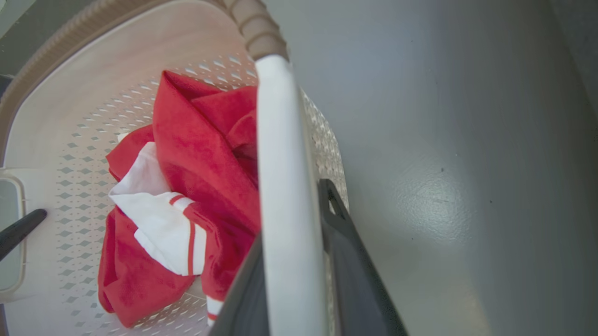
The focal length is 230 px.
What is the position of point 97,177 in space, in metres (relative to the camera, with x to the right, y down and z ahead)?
(-0.197, 0.009, 0.220)

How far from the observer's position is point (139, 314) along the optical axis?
196 millimetres

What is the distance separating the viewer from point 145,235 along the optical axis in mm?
171

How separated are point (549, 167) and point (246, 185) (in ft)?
0.74

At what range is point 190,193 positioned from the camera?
15.0 centimetres

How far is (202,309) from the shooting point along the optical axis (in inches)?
8.26

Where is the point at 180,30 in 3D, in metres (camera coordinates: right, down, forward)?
(-0.060, -0.071, 0.114)

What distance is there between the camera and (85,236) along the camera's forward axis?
21.8 cm

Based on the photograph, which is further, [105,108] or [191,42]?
[105,108]

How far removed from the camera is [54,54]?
11.6 cm

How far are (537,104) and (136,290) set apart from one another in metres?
0.36

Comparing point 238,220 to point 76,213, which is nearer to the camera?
point 238,220

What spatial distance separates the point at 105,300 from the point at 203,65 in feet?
0.74

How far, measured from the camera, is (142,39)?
0.12m

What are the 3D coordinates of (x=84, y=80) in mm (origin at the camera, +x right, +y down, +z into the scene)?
(-140, -57, 144)

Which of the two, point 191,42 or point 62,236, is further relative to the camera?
point 62,236

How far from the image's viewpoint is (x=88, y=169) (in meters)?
0.21

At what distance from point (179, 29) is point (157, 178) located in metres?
0.11

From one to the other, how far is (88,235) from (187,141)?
176mm

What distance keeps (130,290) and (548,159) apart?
358 millimetres

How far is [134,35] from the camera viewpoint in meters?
0.11
